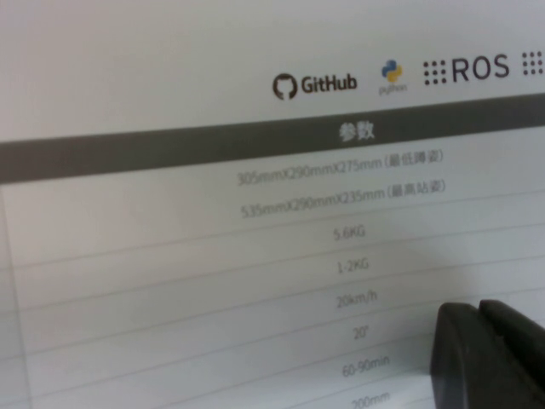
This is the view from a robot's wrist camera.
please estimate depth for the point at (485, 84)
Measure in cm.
around 12.9 centimeters
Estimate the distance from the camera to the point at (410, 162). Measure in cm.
around 12.2 centimeters
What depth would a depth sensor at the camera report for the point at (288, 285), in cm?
around 12.4 centimeters
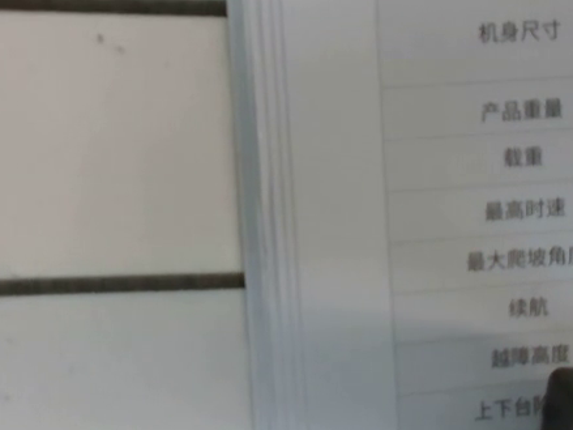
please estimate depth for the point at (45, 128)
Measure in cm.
around 13.0 centimeters
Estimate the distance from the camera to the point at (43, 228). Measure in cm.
around 13.1 centimeters
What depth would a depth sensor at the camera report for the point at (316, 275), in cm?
around 13.2 centimeters
